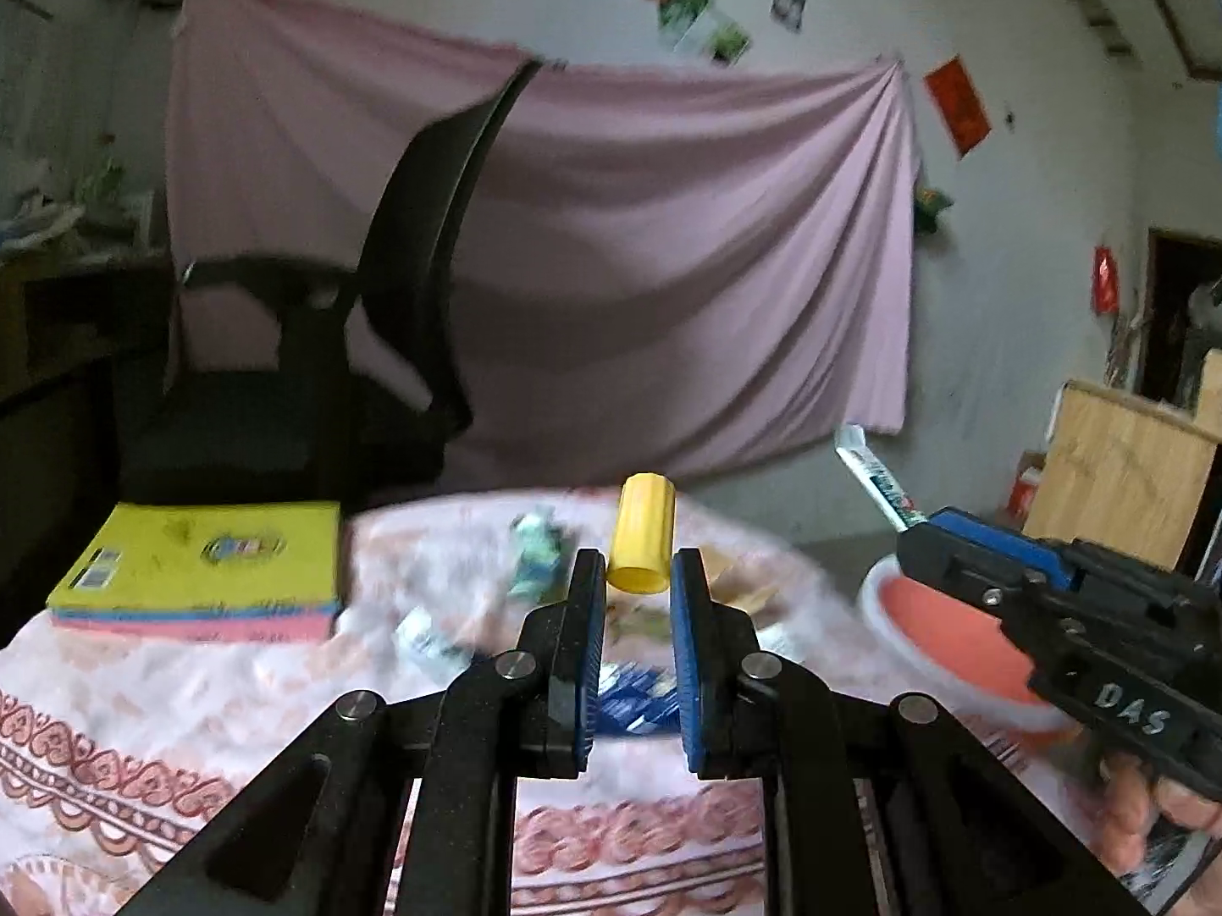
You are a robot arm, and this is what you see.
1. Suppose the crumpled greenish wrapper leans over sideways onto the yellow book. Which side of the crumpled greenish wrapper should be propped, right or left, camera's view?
left
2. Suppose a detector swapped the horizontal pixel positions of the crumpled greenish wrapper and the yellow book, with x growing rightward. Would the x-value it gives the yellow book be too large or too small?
too large
